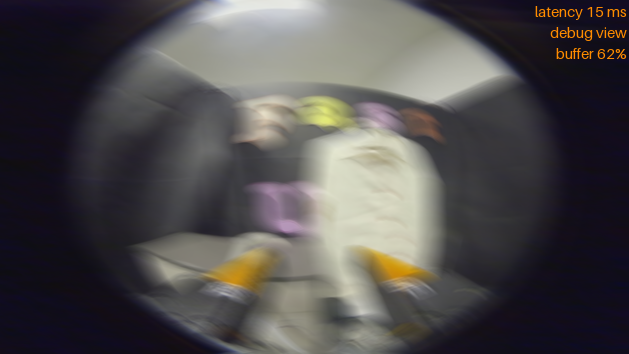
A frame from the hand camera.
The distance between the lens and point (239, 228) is 70.8 cm.
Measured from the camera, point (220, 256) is 32.7 cm away.
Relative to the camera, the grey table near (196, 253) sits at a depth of 31.2 cm.
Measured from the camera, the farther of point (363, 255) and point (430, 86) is point (430, 86).
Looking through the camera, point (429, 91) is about 102.6 cm away.
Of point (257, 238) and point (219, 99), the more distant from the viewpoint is point (219, 99).
